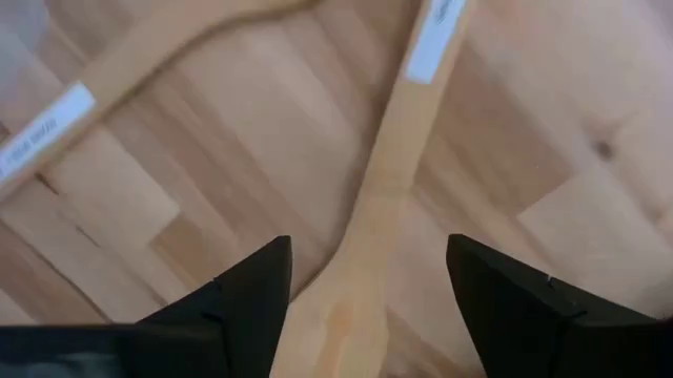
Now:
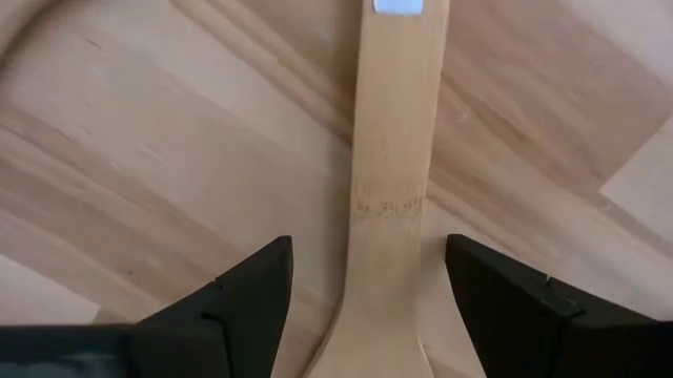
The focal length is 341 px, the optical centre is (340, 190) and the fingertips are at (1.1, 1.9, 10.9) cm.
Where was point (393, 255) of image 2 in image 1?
[383, 224]
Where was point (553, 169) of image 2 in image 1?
[491, 195]
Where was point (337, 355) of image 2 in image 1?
[324, 281]
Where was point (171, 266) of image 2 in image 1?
[237, 197]
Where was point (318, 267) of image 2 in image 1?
[328, 217]
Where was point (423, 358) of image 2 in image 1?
[381, 306]
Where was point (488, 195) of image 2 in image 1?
[448, 201]
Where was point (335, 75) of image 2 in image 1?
[373, 103]
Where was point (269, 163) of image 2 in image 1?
[318, 145]
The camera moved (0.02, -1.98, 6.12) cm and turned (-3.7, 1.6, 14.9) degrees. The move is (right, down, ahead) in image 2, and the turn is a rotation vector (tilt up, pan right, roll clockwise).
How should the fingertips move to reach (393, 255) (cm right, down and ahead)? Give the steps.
In image 1: (383, 224)
Lens distortion: small
Corrected for the turn = (383, 224) rotated by (3.7, -1.6, -14.9) degrees = (378, 191)
Parallax in y = 191 - 255 = -64 px
Pixels from centre = 191 - 190 = 1 px
Depth = (focal length · move down - pixels from centre · move ahead) / parallax = (341 · (-1.98) - 1 · 6.12) / (-64) = (-675.18 - 6.12) / (-64) = -681.3 / (-64) = 10.6 cm
Right of the camera = (x - centre x) · depth / focal length = (393 - 340) · 10.6 / 341 = 1.6 cm
Down from the camera = (y - centre y) · depth / focal length = (255 - 190) · 10.6 / 341 = 2.0 cm
From the fingertips = (right, down, depth) - fingertips = (1.6, 2.0, 10.6) - (1.1, 1.9, 10.9) = (0.5, 0.1, -0.3) cm
Between the fingers? yes
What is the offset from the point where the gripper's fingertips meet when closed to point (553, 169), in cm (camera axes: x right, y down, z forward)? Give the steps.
In image 1: (491, 195)
Lens distortion: small
Corrected for the turn = (491, 195) rotated by (3.7, -1.6, -14.9) degrees = (474, 136)
Parallax in x = 474 - 553 = -79 px
Pixels from centre = 474 - 340 = 134 px
Depth = (focal length · move right - pixels from centre · move ahead) / parallax = (341 · 0.02 - 134 · 6.12) / (-79) = (6.82 - 820.08) / (-79) = -813.26 / (-79) = 10.3 cm
Right of the camera = (x - centre x) · depth / focal length = (553 - 340) · 10.3 / 341 = 6.4 cm
Down from the camera = (y - centre y) · depth / focal length = (169 - 190) · 10.3 / 341 = -0.6 cm
From the fingertips = (right, down, depth) - fingertips = (6.4, -0.6, 10.3) - (1.1, 1.9, 10.9) = (5.3, -2.5, -0.6) cm
Between the fingers? no
